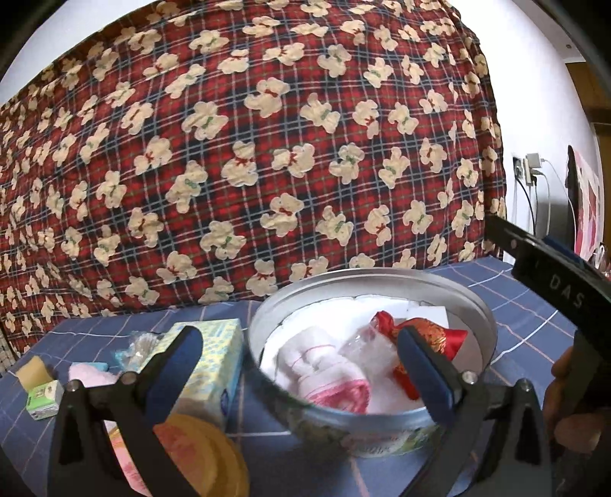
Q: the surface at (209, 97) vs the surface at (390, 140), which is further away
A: the surface at (390, 140)
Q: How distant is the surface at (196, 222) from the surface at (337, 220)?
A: 25.2 cm
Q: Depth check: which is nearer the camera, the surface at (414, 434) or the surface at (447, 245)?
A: the surface at (414, 434)
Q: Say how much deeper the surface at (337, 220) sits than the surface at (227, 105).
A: 11.5 cm
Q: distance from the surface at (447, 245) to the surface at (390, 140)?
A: 27.8 cm
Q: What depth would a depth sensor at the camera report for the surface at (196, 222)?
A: 36.6 cm
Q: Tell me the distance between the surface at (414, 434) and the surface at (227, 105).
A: 47.0 cm
